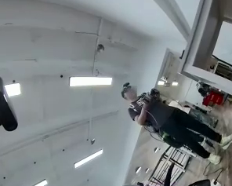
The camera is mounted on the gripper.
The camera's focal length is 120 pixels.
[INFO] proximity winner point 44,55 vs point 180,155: Point 44,55.
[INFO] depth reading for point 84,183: 4.92 metres.
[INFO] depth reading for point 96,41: 2.79 metres.
